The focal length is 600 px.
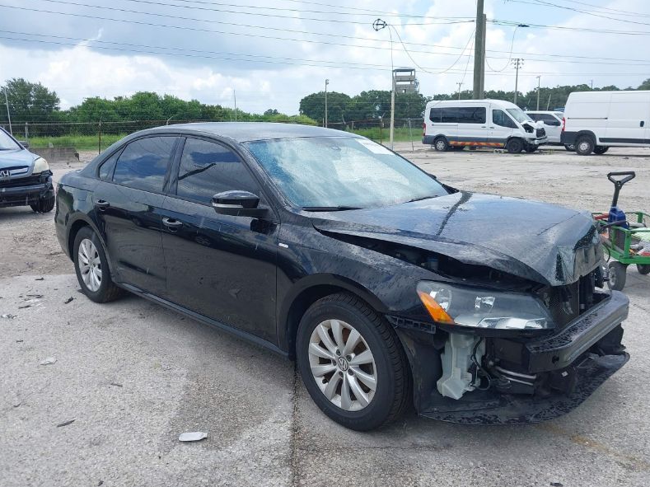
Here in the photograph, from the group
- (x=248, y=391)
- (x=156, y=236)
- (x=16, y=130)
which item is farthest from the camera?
(x=16, y=130)

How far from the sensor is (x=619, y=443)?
3141 mm

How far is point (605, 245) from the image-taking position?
573 centimetres

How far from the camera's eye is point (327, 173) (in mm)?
4030

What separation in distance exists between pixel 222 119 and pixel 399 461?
32.0 meters

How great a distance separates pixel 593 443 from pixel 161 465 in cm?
222

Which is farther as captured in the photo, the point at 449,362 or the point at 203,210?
the point at 203,210

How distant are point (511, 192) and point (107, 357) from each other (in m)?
10.8

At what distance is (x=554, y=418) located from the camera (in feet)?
9.61

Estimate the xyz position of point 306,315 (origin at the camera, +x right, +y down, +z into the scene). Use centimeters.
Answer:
(-11, 41, 340)

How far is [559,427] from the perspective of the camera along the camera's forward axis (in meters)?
3.32

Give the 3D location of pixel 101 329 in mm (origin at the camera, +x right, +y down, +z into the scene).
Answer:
(-1825, 701, 4899)

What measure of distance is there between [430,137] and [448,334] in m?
28.0

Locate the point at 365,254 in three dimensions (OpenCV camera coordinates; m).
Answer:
(0.21, 0.06, 3.13)

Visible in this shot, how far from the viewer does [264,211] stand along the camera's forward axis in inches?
143

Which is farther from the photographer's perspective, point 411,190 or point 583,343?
point 411,190

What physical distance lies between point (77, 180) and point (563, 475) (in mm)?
4629

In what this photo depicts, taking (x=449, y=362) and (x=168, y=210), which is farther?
(x=168, y=210)

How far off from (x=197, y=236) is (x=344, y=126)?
110 feet

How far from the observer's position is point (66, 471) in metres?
2.93

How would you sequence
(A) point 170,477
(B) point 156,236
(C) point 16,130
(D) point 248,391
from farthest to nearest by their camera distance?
(C) point 16,130 > (B) point 156,236 > (D) point 248,391 > (A) point 170,477

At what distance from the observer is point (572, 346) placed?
116 inches

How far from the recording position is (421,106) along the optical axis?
57.4 meters
